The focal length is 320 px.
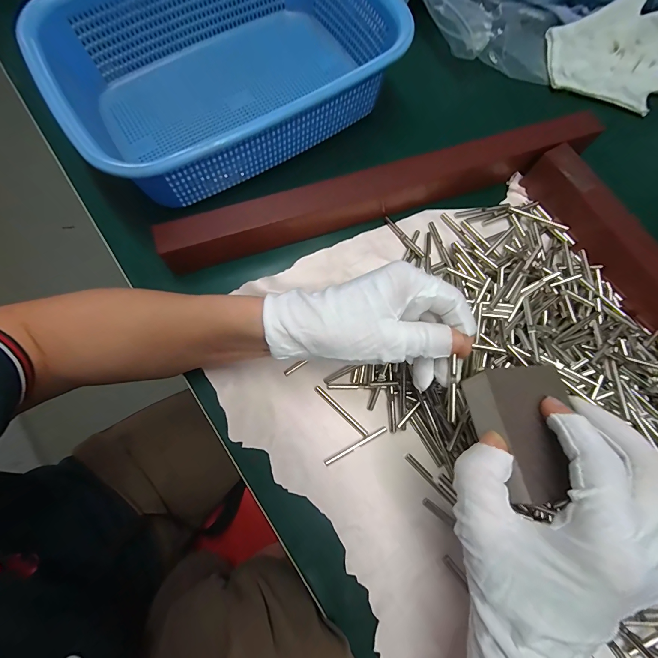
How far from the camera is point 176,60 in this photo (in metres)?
0.343

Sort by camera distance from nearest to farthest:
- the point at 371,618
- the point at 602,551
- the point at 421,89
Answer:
the point at 602,551
the point at 371,618
the point at 421,89

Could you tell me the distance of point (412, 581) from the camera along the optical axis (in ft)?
0.741

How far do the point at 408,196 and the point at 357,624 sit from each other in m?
0.340

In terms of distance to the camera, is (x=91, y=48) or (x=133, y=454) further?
(x=133, y=454)

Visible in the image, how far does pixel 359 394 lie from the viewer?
0.852ft

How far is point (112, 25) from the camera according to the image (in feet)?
0.967

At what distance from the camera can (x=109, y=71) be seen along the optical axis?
318 mm

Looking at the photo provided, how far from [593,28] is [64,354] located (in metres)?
0.596

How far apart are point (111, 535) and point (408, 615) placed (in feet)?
0.904

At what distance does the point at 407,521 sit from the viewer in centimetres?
23.7

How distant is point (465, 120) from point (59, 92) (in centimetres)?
43.6

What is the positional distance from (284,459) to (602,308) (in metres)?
0.288

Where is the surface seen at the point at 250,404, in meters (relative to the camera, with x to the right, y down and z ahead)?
(-0.063, 0.060, 0.256)

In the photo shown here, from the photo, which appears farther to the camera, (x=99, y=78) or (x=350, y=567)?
(x=99, y=78)

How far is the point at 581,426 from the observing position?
15.3 cm

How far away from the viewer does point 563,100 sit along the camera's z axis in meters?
0.360

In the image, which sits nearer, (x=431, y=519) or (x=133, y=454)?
(x=431, y=519)

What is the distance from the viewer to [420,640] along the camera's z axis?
0.711 ft

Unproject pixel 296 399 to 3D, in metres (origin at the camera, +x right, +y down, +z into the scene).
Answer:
(-0.026, 0.057, 0.258)

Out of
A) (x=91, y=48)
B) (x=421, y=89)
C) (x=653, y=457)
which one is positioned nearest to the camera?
(x=653, y=457)

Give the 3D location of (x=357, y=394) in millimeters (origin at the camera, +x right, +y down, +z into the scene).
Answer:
(23, 53, 260)

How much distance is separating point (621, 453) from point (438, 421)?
107 millimetres
